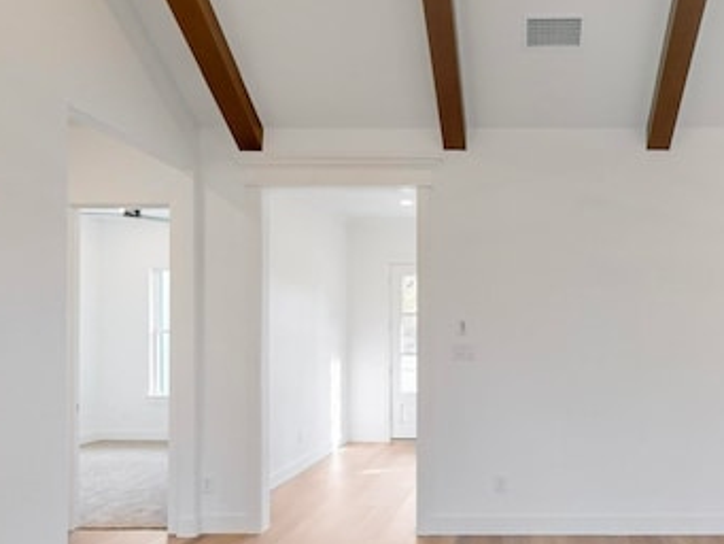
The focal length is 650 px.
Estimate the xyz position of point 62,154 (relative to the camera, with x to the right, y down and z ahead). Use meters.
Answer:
(-1.41, -0.54, 3.29)

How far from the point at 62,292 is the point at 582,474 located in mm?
3296

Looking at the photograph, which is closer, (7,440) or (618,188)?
(7,440)

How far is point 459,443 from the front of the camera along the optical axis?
4.29m

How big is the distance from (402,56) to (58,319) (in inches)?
94.6

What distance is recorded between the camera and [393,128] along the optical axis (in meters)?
4.51

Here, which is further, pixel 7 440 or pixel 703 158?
pixel 703 158

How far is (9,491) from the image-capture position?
2.84m

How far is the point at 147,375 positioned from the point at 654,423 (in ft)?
23.0

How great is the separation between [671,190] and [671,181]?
6 centimetres

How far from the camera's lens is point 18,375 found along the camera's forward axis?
2.95m

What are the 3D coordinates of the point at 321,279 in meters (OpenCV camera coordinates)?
(-0.42, 0.10, 7.33)

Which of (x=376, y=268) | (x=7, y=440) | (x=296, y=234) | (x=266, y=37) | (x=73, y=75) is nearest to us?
(x=7, y=440)

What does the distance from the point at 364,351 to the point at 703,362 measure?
4731 millimetres

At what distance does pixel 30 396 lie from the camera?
119 inches

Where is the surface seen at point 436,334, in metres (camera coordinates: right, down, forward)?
(0.51, 0.43, 4.37)

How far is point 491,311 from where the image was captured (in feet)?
14.3

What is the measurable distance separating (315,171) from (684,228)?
252 cm

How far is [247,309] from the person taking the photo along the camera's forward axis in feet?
14.8

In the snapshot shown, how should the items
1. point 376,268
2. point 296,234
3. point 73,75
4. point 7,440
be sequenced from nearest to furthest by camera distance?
1. point 7,440
2. point 73,75
3. point 296,234
4. point 376,268

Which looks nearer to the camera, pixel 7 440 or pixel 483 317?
pixel 7 440

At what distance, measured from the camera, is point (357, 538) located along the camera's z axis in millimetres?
4192

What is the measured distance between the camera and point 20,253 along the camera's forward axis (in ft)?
9.88
